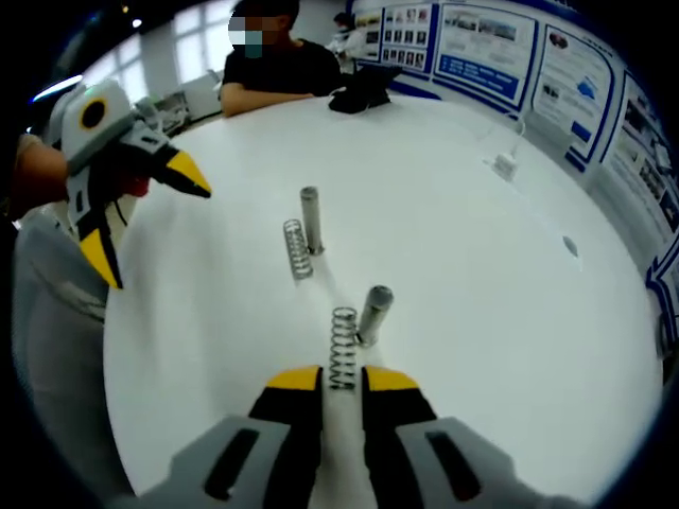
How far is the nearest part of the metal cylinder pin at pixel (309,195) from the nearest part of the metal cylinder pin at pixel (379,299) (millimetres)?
72
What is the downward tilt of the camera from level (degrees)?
52
